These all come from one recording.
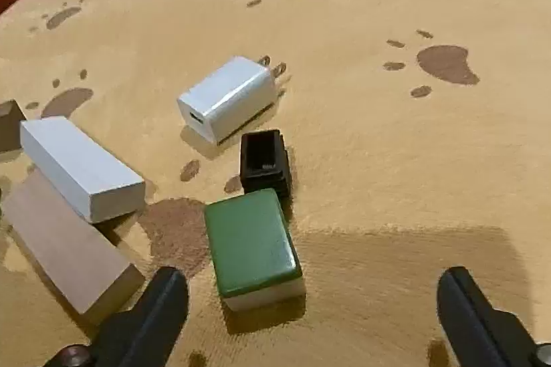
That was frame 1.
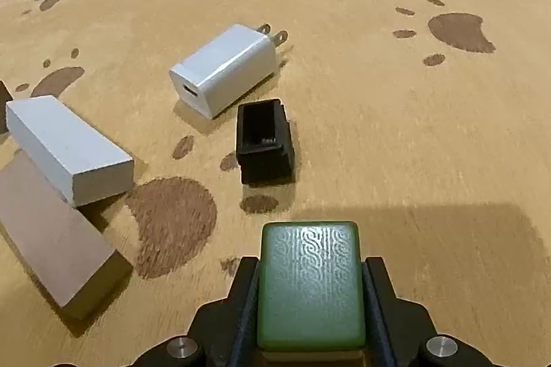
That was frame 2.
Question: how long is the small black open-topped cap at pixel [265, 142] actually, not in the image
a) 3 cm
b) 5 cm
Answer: a

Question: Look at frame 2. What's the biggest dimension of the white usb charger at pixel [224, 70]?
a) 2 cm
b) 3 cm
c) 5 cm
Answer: c

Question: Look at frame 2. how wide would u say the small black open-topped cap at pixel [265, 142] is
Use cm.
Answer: 2 cm

